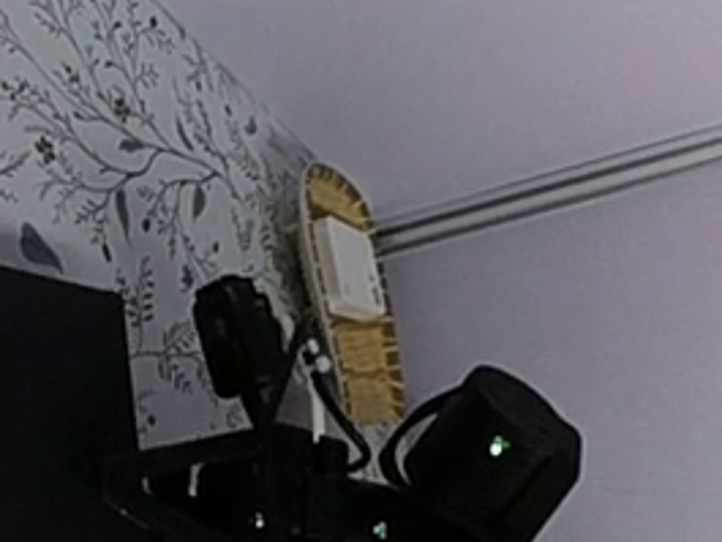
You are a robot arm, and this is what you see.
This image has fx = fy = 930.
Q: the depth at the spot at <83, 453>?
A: 36 centimetres
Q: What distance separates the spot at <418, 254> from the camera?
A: 100 centimetres
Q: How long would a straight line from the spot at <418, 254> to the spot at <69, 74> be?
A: 58 centimetres
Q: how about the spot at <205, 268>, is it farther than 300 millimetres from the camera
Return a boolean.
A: True
